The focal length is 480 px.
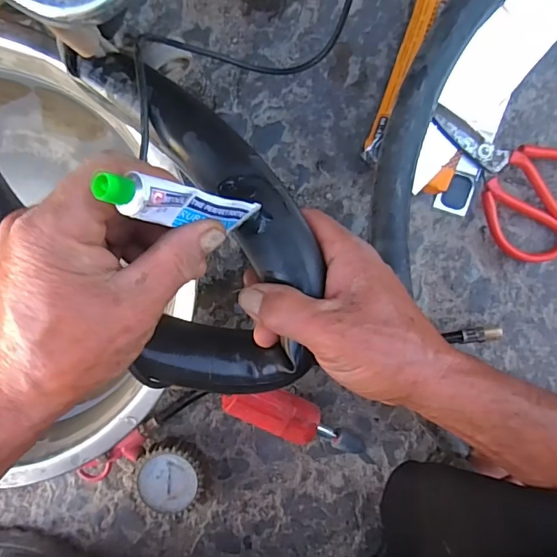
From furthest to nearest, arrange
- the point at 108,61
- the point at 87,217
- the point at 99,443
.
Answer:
the point at 99,443
the point at 108,61
the point at 87,217

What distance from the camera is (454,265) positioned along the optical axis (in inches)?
18.07

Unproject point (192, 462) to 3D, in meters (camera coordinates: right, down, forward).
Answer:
(-0.085, 0.180, 0.469)

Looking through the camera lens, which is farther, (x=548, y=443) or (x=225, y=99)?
(x=225, y=99)

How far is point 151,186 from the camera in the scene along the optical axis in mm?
199

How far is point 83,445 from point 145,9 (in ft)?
1.30

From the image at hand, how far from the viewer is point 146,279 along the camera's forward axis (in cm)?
21.9

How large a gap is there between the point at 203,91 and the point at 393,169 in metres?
0.20

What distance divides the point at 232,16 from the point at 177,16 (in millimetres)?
52

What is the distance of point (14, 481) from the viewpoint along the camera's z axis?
0.40 metres

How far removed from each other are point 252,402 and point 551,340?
0.29 metres

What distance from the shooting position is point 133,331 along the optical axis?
21.6 centimetres

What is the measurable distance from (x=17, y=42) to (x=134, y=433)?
358 mm

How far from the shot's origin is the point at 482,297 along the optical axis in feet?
1.51

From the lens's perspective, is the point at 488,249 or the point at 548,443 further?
the point at 488,249

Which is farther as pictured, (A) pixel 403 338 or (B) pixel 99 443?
(B) pixel 99 443

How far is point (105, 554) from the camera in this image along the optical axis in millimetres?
514

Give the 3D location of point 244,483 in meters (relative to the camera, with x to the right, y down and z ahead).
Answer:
(-0.035, 0.215, 0.500)

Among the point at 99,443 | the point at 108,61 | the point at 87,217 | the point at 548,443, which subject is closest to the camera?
the point at 87,217

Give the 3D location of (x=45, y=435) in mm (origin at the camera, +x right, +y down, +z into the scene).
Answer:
(-209, 141, 428)

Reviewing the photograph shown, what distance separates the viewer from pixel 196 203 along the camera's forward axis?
229mm

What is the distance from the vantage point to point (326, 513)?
0.50 m

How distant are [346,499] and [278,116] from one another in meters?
0.39
